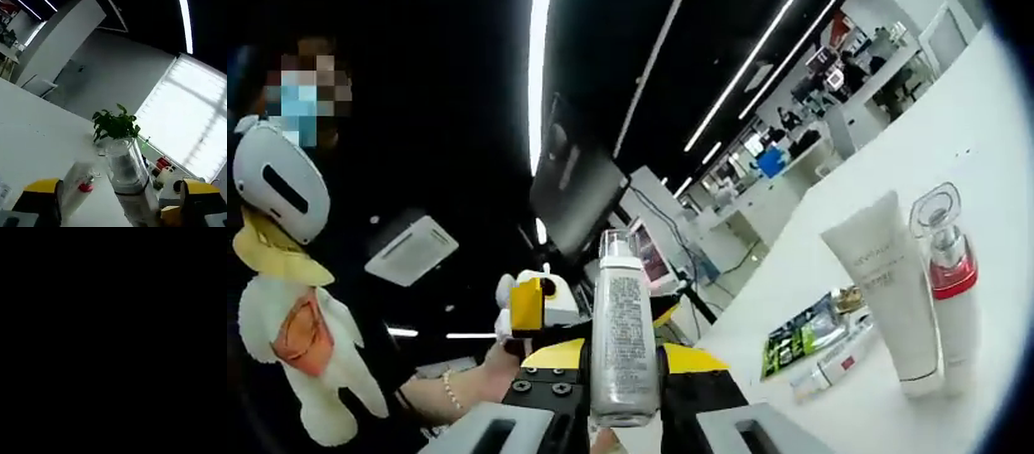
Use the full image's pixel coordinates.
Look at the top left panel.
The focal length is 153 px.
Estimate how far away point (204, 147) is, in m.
2.170
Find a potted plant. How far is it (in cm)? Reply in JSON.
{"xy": [115, 124], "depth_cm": 104.1}
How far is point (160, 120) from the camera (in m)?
2.596
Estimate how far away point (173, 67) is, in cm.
278.1
